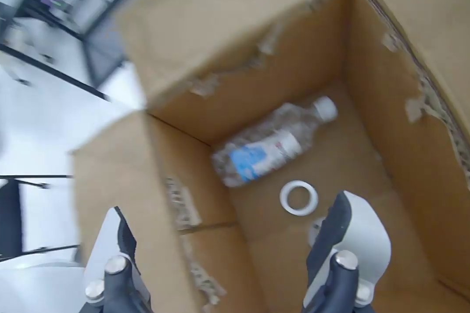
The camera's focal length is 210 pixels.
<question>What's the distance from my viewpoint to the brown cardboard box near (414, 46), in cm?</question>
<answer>13.0 centimetres</answer>
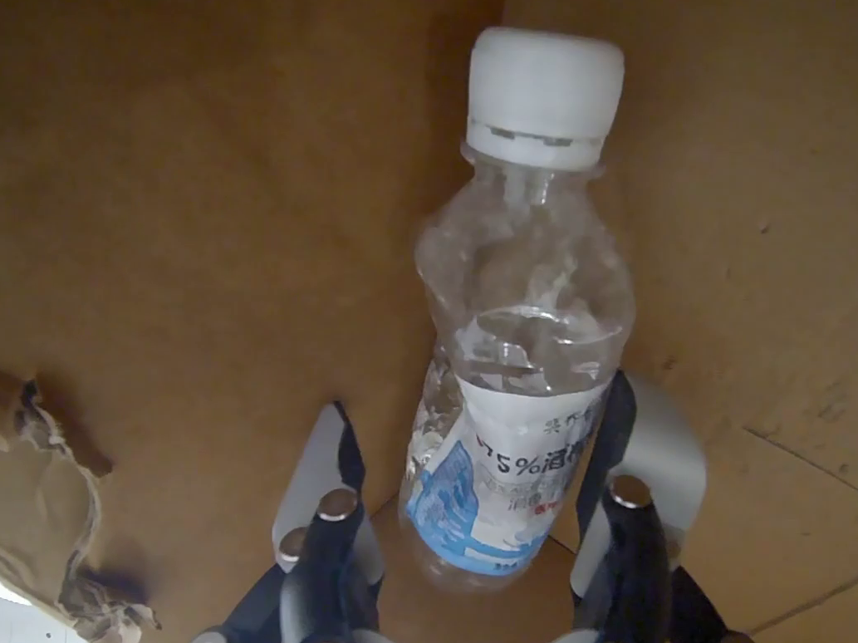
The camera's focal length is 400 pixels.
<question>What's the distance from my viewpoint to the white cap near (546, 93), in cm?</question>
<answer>6.7 centimetres</answer>
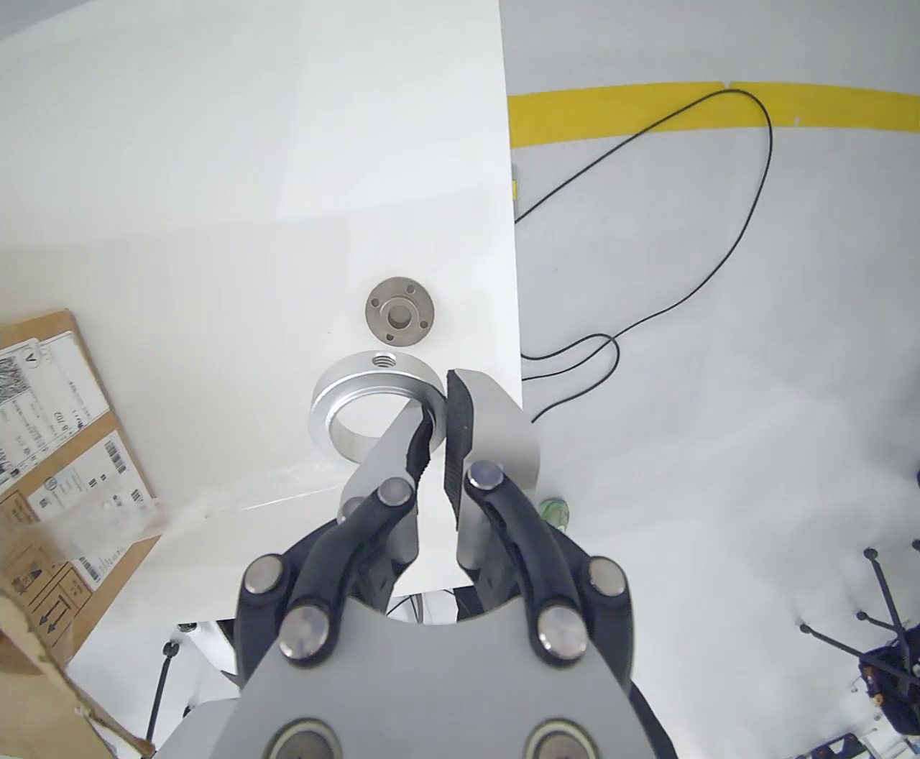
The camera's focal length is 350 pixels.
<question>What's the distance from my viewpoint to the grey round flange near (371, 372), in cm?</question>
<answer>11.7 centimetres</answer>
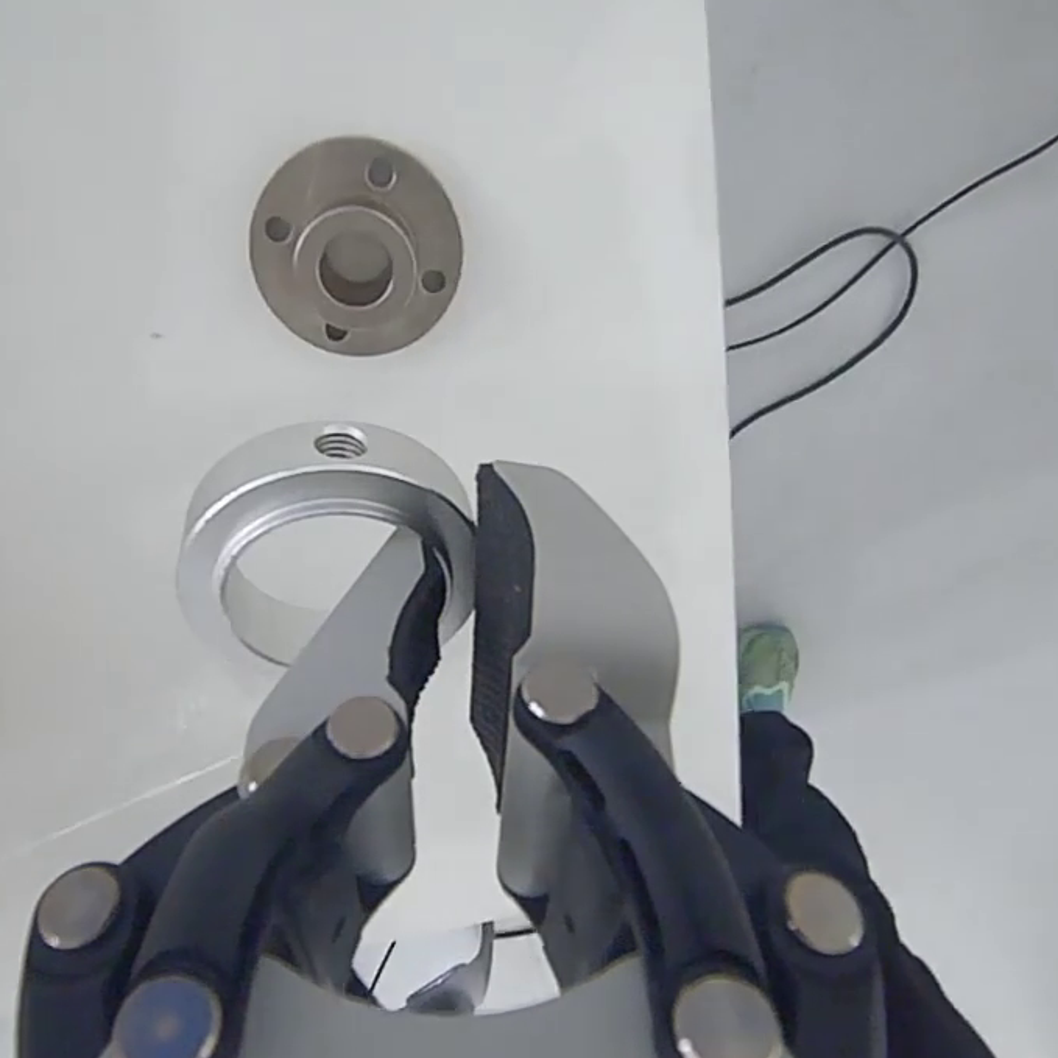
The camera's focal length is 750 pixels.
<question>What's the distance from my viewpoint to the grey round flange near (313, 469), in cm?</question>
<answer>11.4 centimetres</answer>
